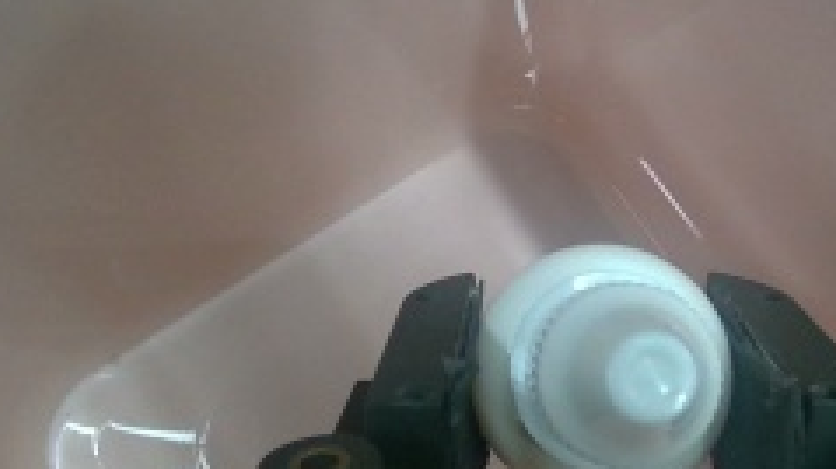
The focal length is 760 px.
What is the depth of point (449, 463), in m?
0.074
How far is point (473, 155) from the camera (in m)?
0.188
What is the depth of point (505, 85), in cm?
17.2
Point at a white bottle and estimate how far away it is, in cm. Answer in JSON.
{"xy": [603, 379], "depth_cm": 8.1}
